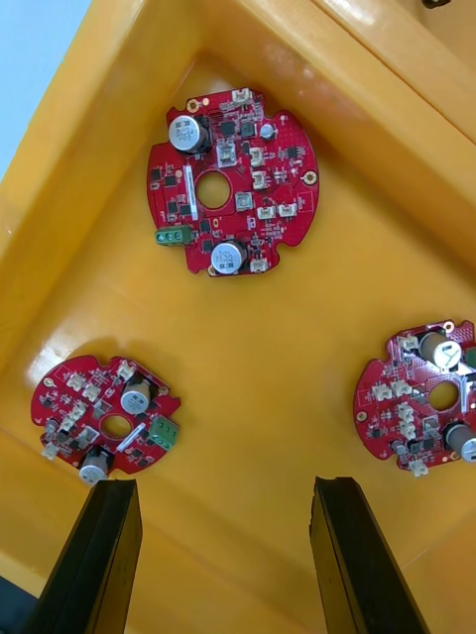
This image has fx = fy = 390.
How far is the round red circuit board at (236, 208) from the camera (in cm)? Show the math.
Physical size ≈ 9.0 cm
Edge pixels: (218, 93), (246, 272)
Size in pixels = √((246 − 218)² + (272 − 93)²) = 181 px
Distance = focal length × physical size ÷ size in pixels = 390 × 9.0 ÷ 181 = 19.4 cm
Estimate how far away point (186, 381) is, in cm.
24.3
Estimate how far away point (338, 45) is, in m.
0.133
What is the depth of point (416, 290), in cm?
21.6
